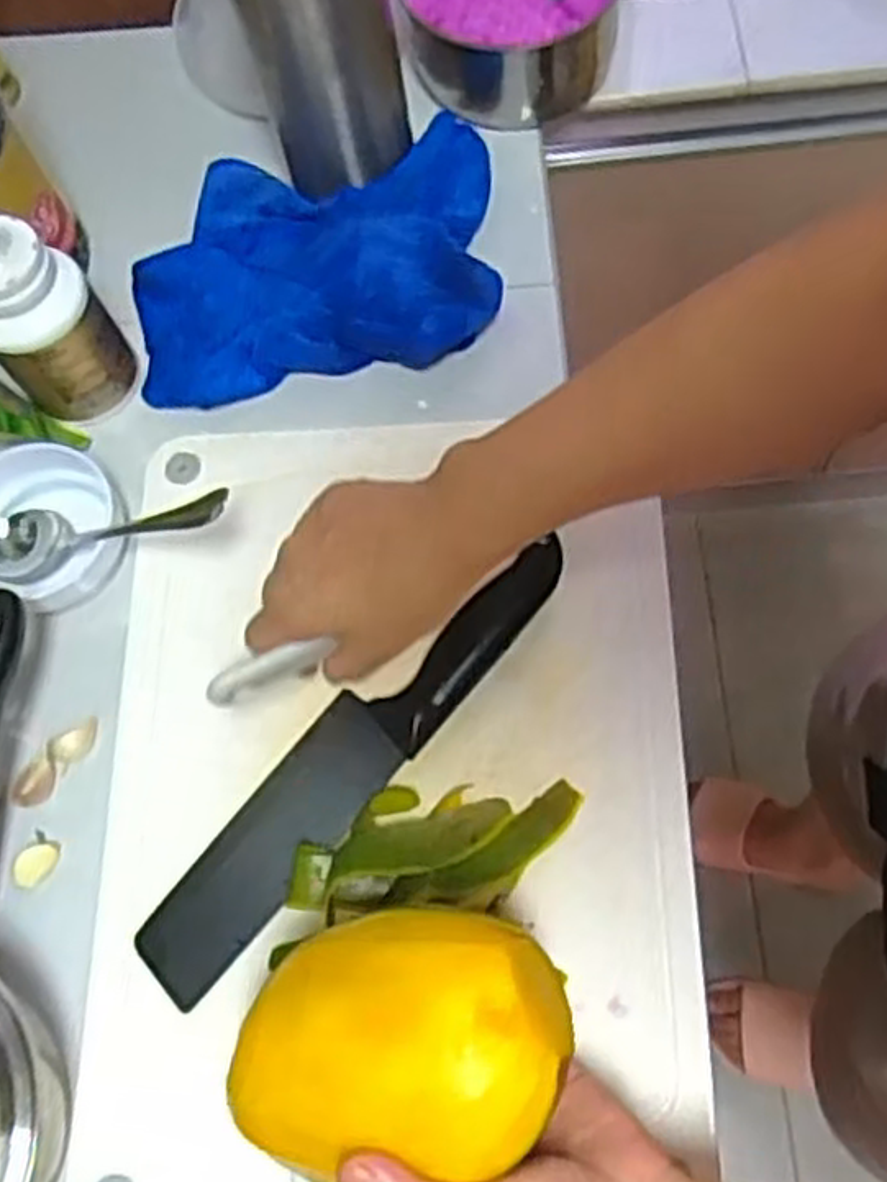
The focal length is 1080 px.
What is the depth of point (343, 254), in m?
0.62
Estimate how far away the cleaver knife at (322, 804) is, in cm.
52.6
